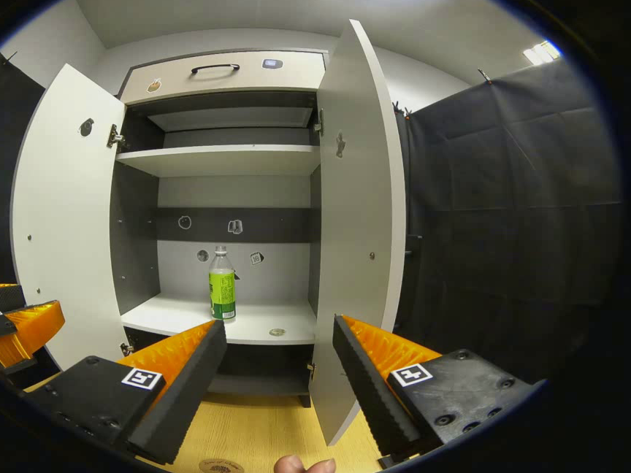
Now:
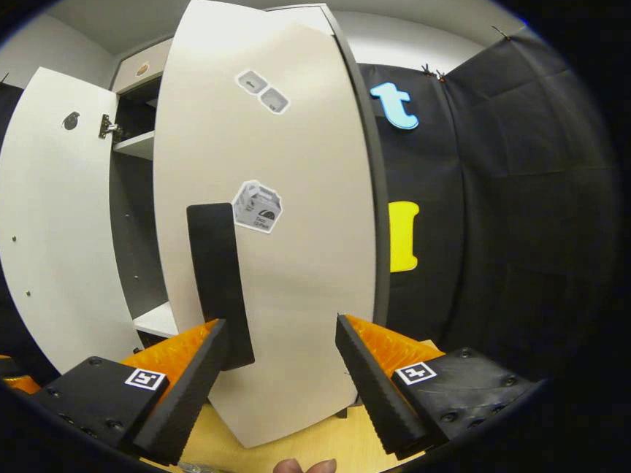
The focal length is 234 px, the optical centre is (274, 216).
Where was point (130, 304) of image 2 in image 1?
[119, 302]
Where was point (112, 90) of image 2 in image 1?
[121, 99]
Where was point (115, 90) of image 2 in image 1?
[124, 100]
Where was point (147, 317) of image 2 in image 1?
[132, 314]
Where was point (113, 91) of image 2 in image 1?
[122, 101]
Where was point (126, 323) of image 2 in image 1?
[116, 320]
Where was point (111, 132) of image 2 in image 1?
[116, 142]
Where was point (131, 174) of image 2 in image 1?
[124, 183]
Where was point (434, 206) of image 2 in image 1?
hidden
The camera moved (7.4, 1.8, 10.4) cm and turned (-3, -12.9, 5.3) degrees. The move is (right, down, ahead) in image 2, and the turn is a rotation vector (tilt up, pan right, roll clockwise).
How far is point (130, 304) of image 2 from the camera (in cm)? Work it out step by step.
Match in image 1: (119, 302)
Lens distortion: too large to triangulate
Estimated depth ≈ 42.3 cm
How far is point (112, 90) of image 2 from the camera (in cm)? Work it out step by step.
Match in image 1: (121, 99)
Lens distortion: too large to triangulate
Estimated depth ≈ 37.4 cm
